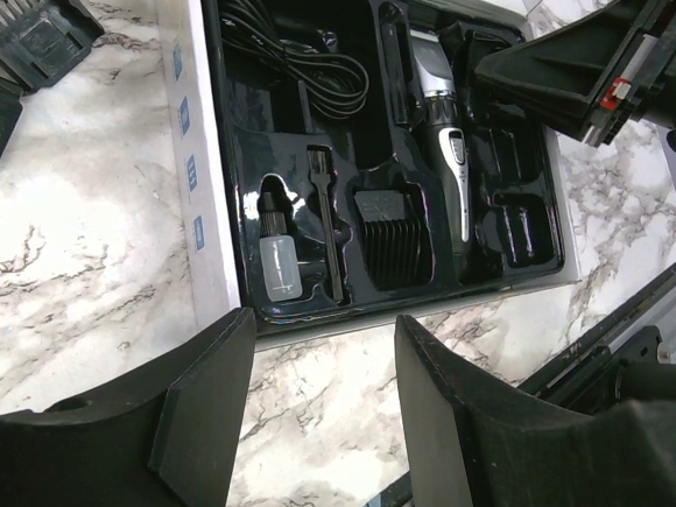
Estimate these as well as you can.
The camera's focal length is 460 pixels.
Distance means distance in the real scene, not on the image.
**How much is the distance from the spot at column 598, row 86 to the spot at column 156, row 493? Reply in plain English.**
Straight-line distance, the spot at column 598, row 86 to the spot at column 156, row 493: 12.1 inches.

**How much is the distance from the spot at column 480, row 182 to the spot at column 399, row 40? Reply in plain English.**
Straight-line distance, the spot at column 480, row 182 to the spot at column 399, row 40: 4.2 inches.

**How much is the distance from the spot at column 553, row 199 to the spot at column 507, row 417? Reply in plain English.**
Straight-line distance, the spot at column 553, row 199 to the spot at column 507, row 417: 12.4 inches.

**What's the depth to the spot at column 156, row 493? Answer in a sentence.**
The range from the camera to the spot at column 156, row 493 is 2.8 inches.

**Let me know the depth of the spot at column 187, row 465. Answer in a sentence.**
The range from the camera to the spot at column 187, row 465 is 3.3 inches.

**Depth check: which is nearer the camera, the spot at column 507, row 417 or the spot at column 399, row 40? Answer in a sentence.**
In the comparison between the spot at column 507, row 417 and the spot at column 399, row 40, the closer to the camera is the spot at column 507, row 417.

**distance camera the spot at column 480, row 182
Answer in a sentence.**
Along the camera's viewing axis, the spot at column 480, row 182 is 12.4 inches out.

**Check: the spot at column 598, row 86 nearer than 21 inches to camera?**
yes

